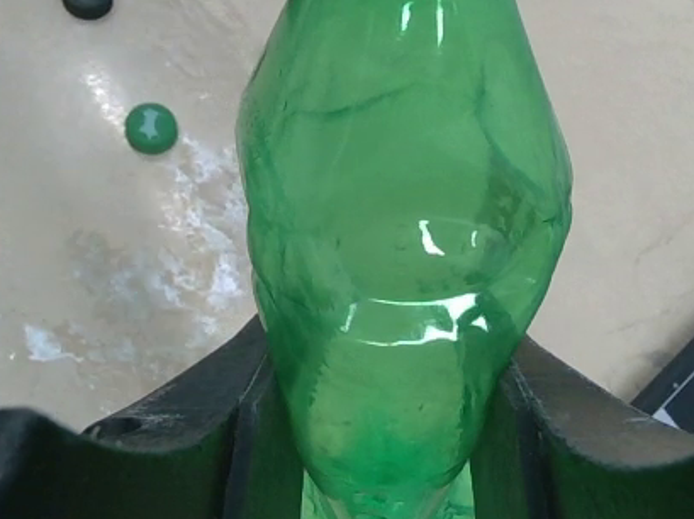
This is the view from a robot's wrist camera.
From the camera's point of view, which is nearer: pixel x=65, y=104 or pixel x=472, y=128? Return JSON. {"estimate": "pixel x=472, y=128"}
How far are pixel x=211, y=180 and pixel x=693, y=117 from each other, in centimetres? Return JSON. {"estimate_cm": 37.2}
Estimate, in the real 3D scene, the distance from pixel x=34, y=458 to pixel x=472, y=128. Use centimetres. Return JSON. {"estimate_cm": 6.1}
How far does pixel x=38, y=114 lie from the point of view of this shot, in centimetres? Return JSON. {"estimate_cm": 40.0}
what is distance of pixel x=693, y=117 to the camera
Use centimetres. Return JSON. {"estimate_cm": 50.1}
